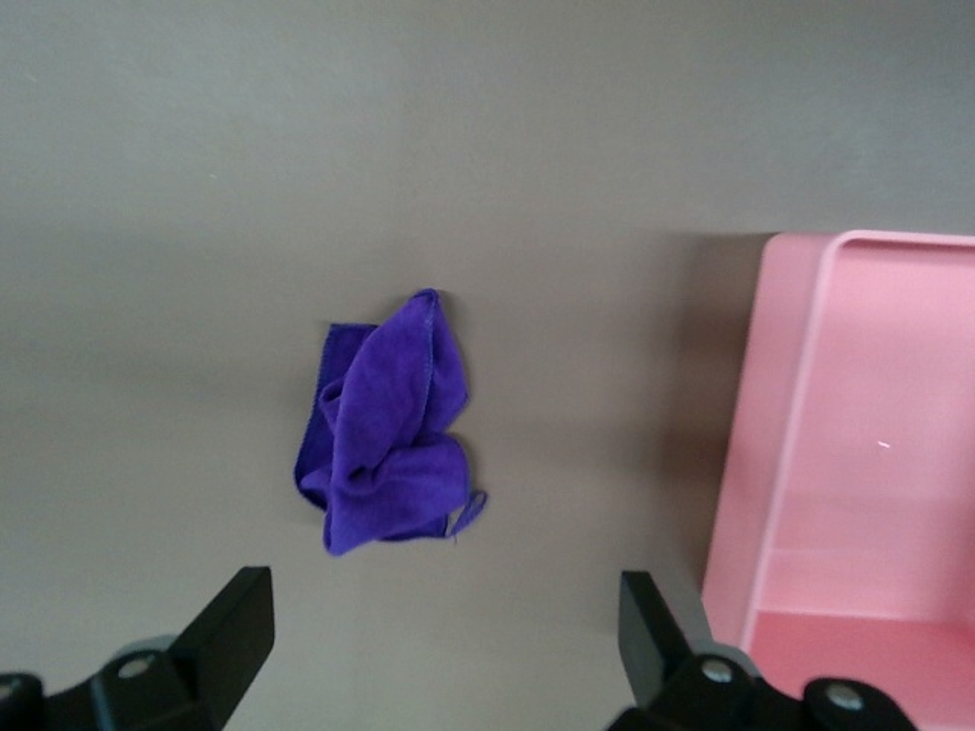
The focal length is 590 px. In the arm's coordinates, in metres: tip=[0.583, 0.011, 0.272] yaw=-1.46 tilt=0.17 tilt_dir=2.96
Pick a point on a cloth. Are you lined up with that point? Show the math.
Cloth: pixel (381, 465)
Where the gripper would land: (490, 347)
Gap right in the image ≈ -0.073 m
Gap up in the image ≈ -0.072 m
Image right, in the arm's axes = (cos(yaw), sin(yaw)) = (cos(-1.46), sin(-1.46)) = (0.111, -0.994)
Image up, in the arm's axes = (-sin(yaw), cos(yaw)) = (0.994, 0.111)
Move = gap right × image right + gap up × image up = -0.073 × (0.111, -0.994) + (-0.072) × (0.994, 0.111) = (-0.080, 0.065) m
Goal = tip + move = (0.583, 0.011) + (-0.080, 0.065) = (0.503, 0.076) m
Length of the move = √((-0.080)² + 0.065²) = 0.103 m
Lined up (within 0.02 m)? 0.103 ≥ 0.02, so no
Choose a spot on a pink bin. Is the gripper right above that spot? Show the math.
Pink bin: pixel (841, 564)
Where the gripper would land: (490, 347)
Gap right in the image ≈ 0.276 m
Gap up in the image ≈ -0.177 m
Image right, in the arm's axes = (cos(yaw), sin(yaw)) = (cos(-1.46), sin(-1.46)) = (0.111, -0.994)
Image up, in the arm's axes = (-sin(yaw), cos(yaw)) = (0.994, 0.111)
Move = gap right × image right + gap up × image up = 0.276 × (0.111, -0.994) + (-0.177) × (0.994, 0.111) = (-0.145, -0.294) m
Goal = tip + move = (0.583, 0.011) + (-0.145, -0.294) = (0.438, -0.283) m
Length of the move = √((-0.145)² + (-0.294)²) = 0.328 m
Lined up (within 0.02 m)? 0.328 ≥ 0.02, so no
